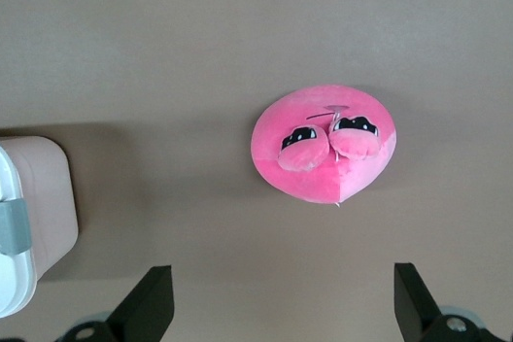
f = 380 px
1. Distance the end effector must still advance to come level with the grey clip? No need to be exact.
roughly 11 inches
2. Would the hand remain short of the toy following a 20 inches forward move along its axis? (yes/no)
no
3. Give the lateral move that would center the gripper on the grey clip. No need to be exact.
left 13 inches
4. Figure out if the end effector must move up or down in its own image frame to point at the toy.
up
